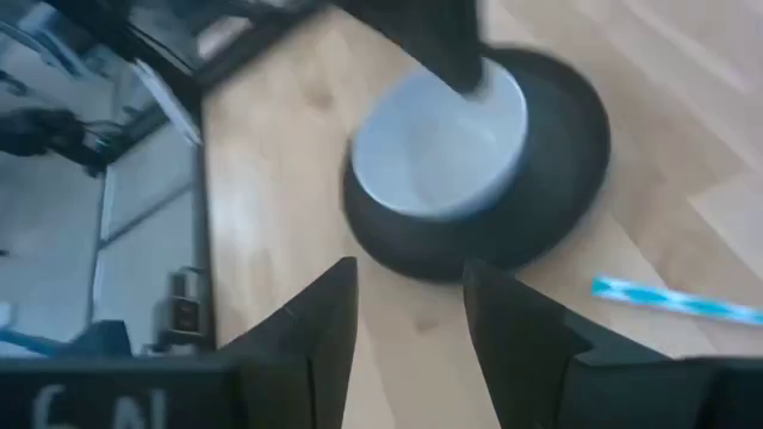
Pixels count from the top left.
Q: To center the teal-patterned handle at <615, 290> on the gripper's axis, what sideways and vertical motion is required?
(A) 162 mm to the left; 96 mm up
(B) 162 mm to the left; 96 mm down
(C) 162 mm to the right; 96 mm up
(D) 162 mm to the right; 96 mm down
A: D
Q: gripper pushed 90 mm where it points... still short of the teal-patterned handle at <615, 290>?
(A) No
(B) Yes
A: B
